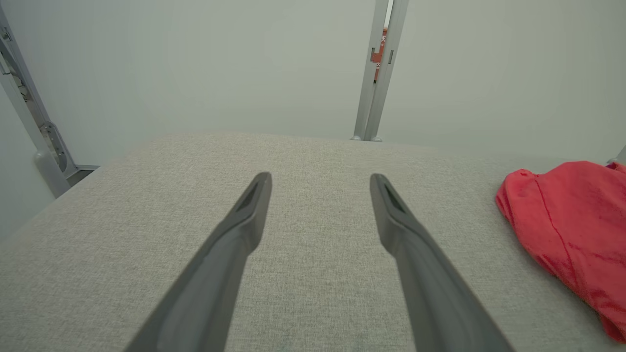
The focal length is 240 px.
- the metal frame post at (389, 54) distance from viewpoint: 65.2 centimetres.
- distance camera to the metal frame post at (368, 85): 69.5 centimetres.
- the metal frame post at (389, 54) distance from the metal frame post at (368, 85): 9.7 centimetres.
